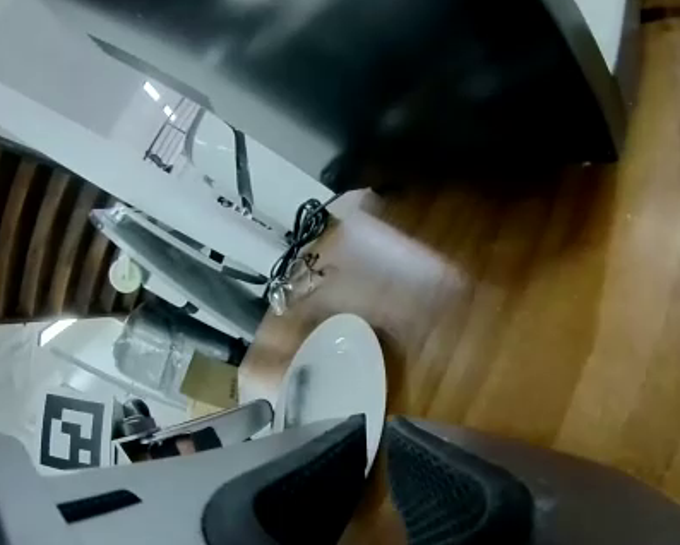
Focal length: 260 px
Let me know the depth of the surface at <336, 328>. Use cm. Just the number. 19.8
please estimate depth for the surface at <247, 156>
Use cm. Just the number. 123.3
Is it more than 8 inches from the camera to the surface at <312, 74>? No.
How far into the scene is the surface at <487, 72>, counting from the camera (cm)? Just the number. 8.0
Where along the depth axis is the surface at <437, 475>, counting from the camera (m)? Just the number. 0.062
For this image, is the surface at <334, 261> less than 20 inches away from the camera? Yes.
